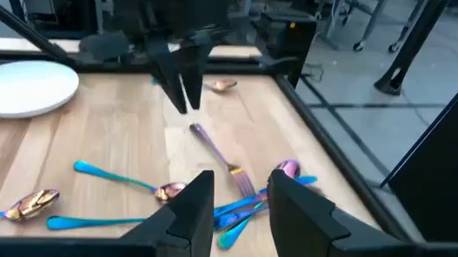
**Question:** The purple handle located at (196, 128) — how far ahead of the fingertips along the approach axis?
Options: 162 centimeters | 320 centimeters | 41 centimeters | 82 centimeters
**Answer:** 41 centimeters

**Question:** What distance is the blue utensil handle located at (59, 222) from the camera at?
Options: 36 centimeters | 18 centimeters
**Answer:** 36 centimeters

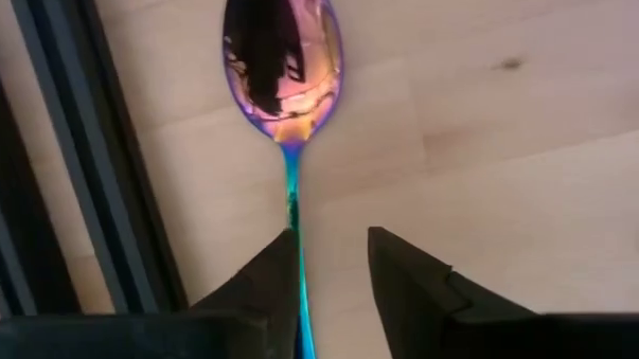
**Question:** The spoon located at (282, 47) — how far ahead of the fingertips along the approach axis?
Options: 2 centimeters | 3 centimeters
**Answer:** 3 centimeters

